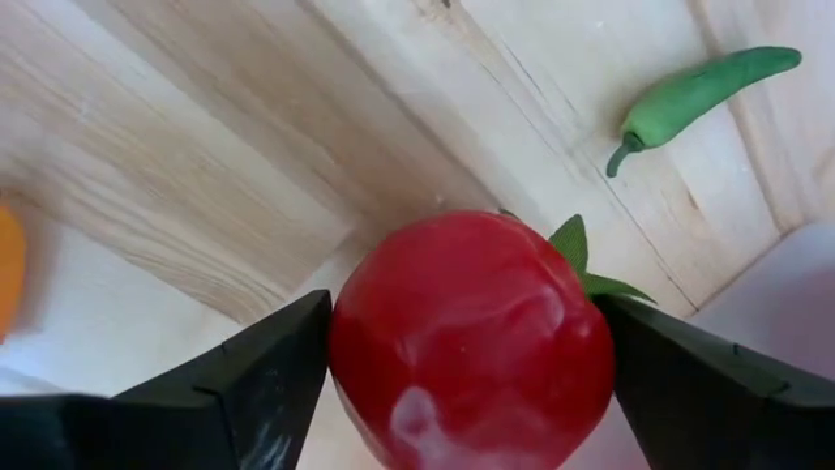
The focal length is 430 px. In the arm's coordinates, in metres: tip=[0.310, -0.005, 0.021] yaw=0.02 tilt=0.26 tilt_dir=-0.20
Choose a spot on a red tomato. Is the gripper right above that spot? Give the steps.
Red tomato: pixel (474, 354)
Going straight down, the gripper lands at: (463, 309)
Offset right in the image ≈ -0.008 m (measured in the arm's xy plane; from this camera angle, the point appears right of the landing spot)
Offset up in the image ≈ 0.010 m (measured in the arm's xy plane; from this camera angle, the point appears below the landing spot)
Image right, in the arm's axes = (cos(yaw), sin(yaw)) = (cos(0.02), sin(0.02)) = (1.000, 0.020)
Image up, in the arm's axes = (-sin(yaw), cos(yaw)) = (-0.020, 1.000)
Move = offset right × image right + offset up × image up = -0.008 × (1.000, 0.020) + 0.010 × (-0.020, 1.000) = (-0.008, 0.010) m
New position = tip + move = (0.310, -0.005) + (-0.008, 0.010) = (0.302, 0.005) m
Length of the move = √((-0.008)² + 0.010²) = 0.013 m
Lined up (within 0.02 m)? 0.013 < 0.02, so yes
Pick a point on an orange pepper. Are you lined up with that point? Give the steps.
Orange pepper: pixel (13, 236)
Going straight down, the gripper lands at: (463, 309)
Offset right in the image ≈ -0.100 m
Offset up in the image ≈ 0.024 m
Image right, in the arm's axes = (cos(yaw), sin(yaw)) = (cos(0.02), sin(0.02)) = (1.000, 0.020)
Image up, in the arm's axes = (-sin(yaw), cos(yaw)) = (-0.020, 1.000)
Move = offset right × image right + offset up × image up = -0.100 × (1.000, 0.020) + 0.024 × (-0.020, 1.000) = (-0.100, 0.022) m
New position = tip + move = (0.310, -0.005) + (-0.100, 0.022) = (0.210, 0.017) m
Length of the move = √((-0.100)² + 0.022²) = 0.102 m
Lined up (within 0.02 m)? 0.102 ≥ 0.02, so no
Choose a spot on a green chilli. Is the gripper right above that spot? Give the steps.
Green chilli: pixel (688, 93)
Going straight down, the gripper lands at: (463, 309)
Offset right in the image ≈ 0.077 m
Offset up in the image ≈ 0.049 m
Image right, in the arm's axes = (cos(yaw), sin(yaw)) = (cos(0.02), sin(0.02)) = (1.000, 0.020)
Image up, in the arm's axes = (-sin(yaw), cos(yaw)) = (-0.020, 1.000)
Move = offset right × image right + offset up × image up = 0.077 × (1.000, 0.020) + 0.049 × (-0.020, 1.000) = (0.076, 0.051) m
New position = tip + move = (0.310, -0.005) + (0.076, 0.051) = (0.386, 0.046) m
Length of the move = √(0.076² + 0.051²) = 0.092 m
Lined up (within 0.02 m)? 0.092 ≥ 0.02, so no
